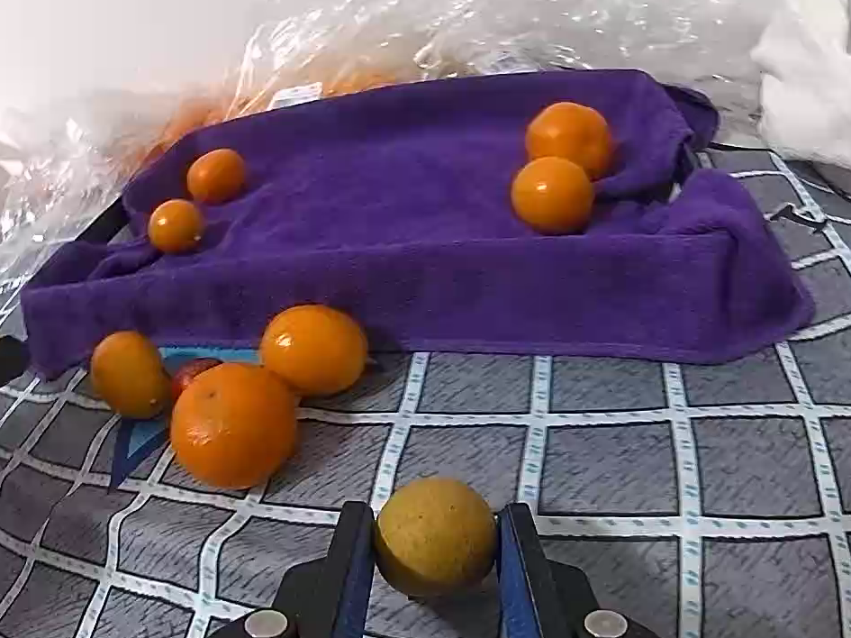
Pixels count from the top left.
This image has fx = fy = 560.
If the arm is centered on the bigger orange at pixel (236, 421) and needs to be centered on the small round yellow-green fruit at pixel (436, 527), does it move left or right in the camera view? Right
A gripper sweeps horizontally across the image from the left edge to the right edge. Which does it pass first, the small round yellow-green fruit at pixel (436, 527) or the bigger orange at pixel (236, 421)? The bigger orange
